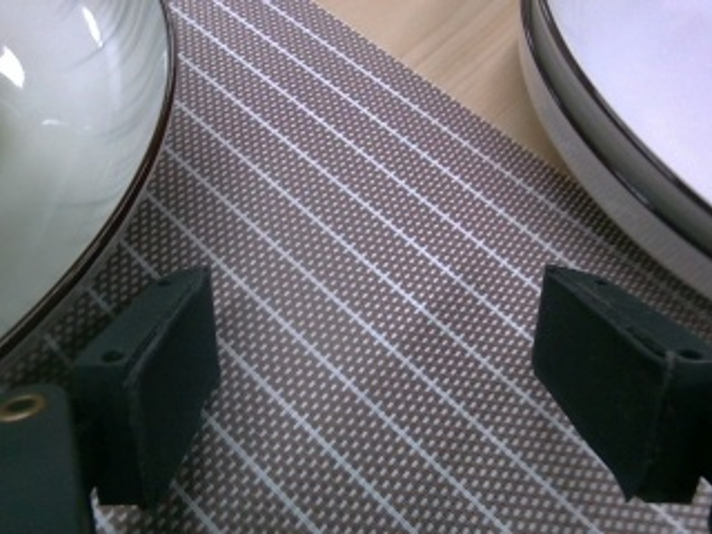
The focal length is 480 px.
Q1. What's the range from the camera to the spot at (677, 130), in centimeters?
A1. around 14.0 centimeters

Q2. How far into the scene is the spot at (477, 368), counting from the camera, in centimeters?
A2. around 11.3 centimeters

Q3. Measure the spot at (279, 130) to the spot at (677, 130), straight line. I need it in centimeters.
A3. around 11.3 centimeters

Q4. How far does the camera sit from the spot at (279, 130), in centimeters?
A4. around 13.6 centimeters

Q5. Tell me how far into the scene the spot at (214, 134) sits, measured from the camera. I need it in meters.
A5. around 0.133 meters

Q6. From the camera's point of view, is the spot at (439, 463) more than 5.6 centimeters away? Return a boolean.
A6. true

